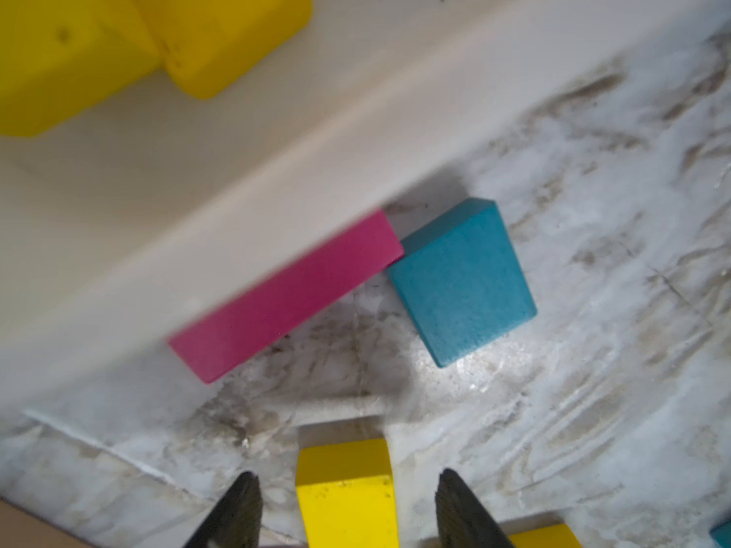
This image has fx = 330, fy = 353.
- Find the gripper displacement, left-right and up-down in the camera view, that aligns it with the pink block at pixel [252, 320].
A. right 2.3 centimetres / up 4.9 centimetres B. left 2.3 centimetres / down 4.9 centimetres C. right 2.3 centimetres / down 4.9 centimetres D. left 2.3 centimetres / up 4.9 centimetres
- D.
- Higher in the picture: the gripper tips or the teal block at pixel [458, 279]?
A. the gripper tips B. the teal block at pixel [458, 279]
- B.
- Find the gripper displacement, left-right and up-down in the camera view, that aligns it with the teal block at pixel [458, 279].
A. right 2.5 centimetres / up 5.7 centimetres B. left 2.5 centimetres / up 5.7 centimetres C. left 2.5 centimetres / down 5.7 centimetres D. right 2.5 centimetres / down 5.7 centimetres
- A.
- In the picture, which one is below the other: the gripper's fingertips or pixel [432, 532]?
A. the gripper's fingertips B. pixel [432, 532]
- B.
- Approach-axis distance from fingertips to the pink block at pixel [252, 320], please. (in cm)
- 0.5 centimetres
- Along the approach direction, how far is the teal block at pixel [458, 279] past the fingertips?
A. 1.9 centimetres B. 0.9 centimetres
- B.
